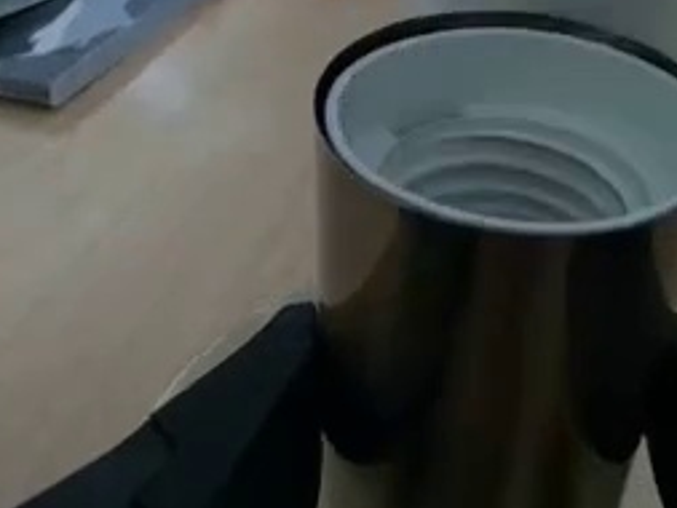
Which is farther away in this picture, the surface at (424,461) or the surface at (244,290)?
The surface at (244,290).

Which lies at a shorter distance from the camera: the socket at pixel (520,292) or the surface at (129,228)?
The socket at pixel (520,292).

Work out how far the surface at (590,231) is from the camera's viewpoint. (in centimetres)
Roughly 7.4cm.

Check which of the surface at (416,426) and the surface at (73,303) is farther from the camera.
The surface at (73,303).

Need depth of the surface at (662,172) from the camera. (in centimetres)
Roughly 9.4cm.

